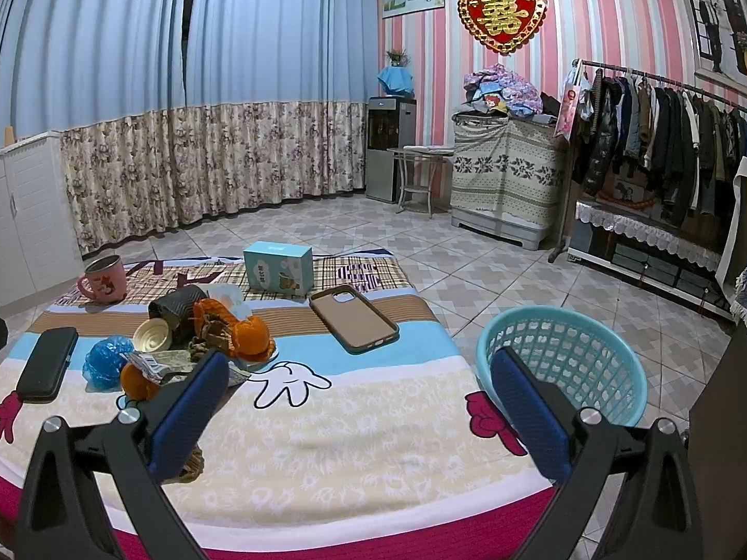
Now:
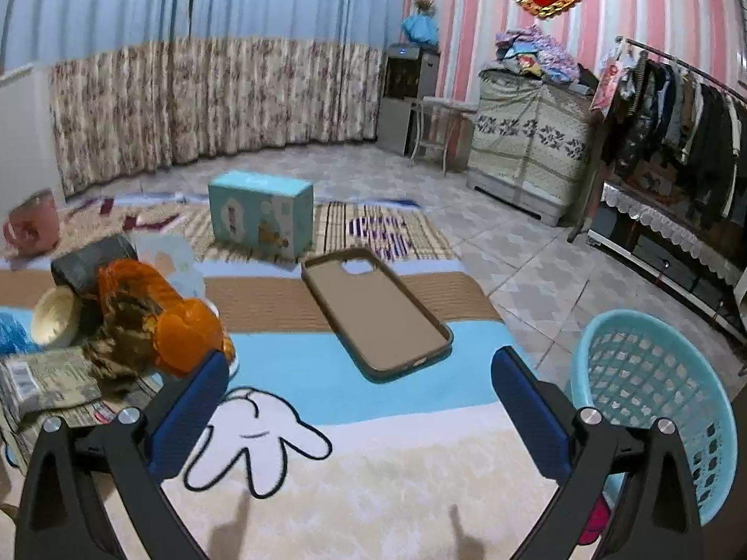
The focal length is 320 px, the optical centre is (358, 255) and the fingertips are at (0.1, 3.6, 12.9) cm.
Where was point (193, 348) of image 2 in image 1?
[257, 340]
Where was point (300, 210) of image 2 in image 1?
[305, 265]
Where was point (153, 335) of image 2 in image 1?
[232, 336]
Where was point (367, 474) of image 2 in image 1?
[349, 393]
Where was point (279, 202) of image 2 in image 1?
[292, 260]
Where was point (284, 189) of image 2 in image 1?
[294, 252]
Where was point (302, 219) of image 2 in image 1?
[307, 270]
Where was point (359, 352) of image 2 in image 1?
[344, 340]
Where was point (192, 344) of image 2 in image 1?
[257, 338]
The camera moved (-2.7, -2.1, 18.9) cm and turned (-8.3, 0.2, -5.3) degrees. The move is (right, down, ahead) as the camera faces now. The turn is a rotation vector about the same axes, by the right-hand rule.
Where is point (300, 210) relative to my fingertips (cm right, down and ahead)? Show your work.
In image 1: (305, 265)
Lens distortion: small
Without the rotation = (305, 265) rotated by (8.3, -0.2, 5.3) degrees = (305, 213)
Shift in x = 305 − 300 = 5 px, too small to triangulate
Estimated depth ≈ 30.6 cm
Right of the camera = (x − centre x) × depth ÷ focal length = (300 − 358) × 30.6 ÷ 320 = -5.5 cm
Down from the camera = (y − centre y) × depth ÷ focal length = (210 − 255) × 30.6 ÷ 320 = -4.3 cm
From the fingertips = (right, down, depth) − fingertips = (-5.5, -4.3, 30.6) − (0.1, 3.6, 12.9) = (-5.6, -7.9, 17.7) cm
Would the fingertips close on that exact spot? no
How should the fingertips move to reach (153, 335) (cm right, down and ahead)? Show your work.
In image 1: (232, 336)
Lens distortion: too large to triangulate
Estimated depth ≈ 16.7 cm
Right of the camera ≈ -12.9 cm
Down from the camera ≈ 5.0 cm
From the fingertips = (right, down, depth) − fingertips = (-12.9, 5.0, 16.7) − (0.1, 3.6, 12.9) = (-13.0, 1.4, 3.8) cm
Would the fingertips close on that exact spot? no
